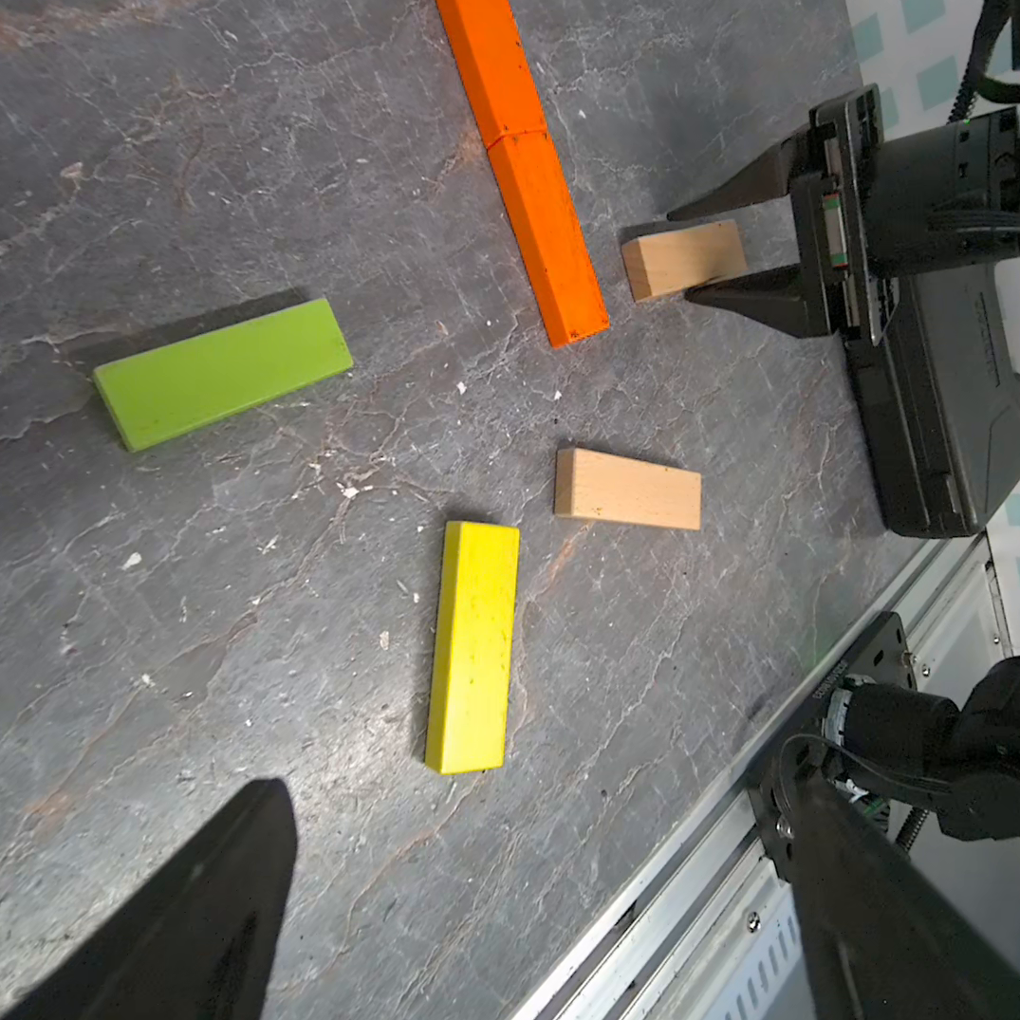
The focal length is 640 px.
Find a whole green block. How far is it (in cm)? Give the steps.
Pixel: (223, 372)
Edges: (110, 412), (338, 326)
Apparent span = √((338 - 110)² + (412 - 326)²) = 244 px
Actual span ≈ 7.4 cm
Depth = focal length · actual span / apparent span = 640 · 7.4 / 244 = 19.4 cm
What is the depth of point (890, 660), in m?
0.457
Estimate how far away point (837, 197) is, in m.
0.278
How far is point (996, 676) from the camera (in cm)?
35.5
